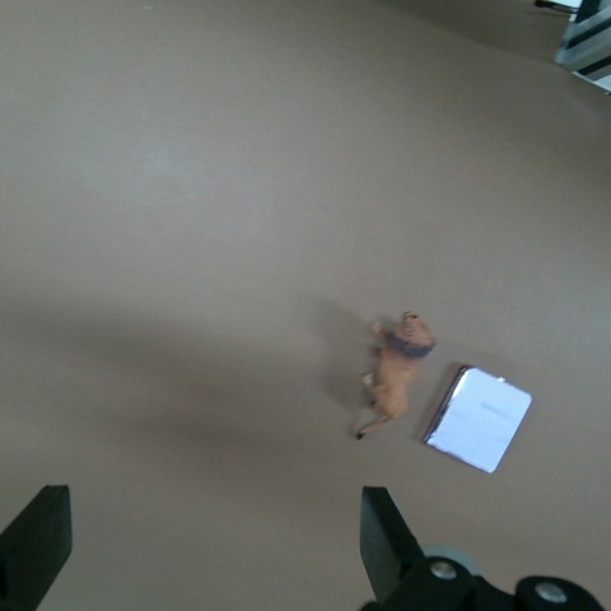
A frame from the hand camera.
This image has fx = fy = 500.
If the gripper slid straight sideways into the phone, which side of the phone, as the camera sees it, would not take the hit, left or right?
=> Right
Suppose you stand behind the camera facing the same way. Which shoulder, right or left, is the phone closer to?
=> Right
